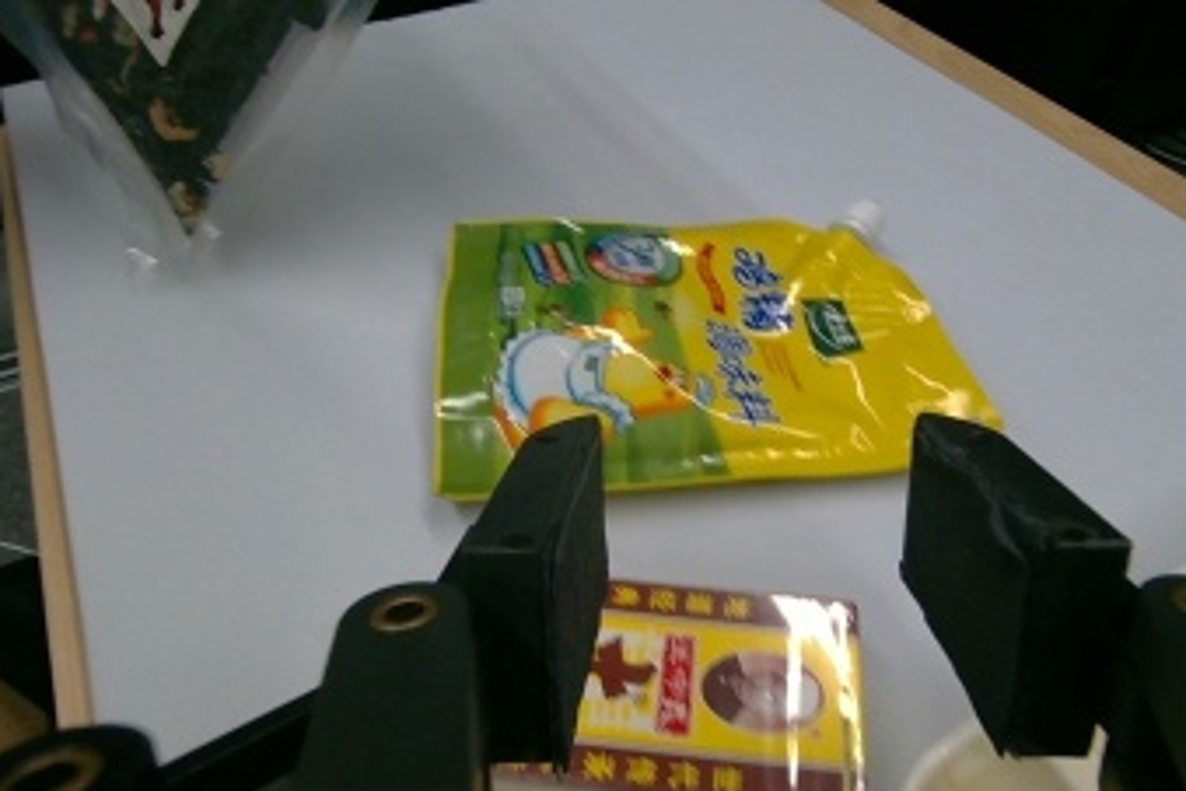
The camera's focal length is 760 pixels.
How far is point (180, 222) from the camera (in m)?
0.321
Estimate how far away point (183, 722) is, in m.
0.216
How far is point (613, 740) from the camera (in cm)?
19.5
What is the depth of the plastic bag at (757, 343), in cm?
30.1
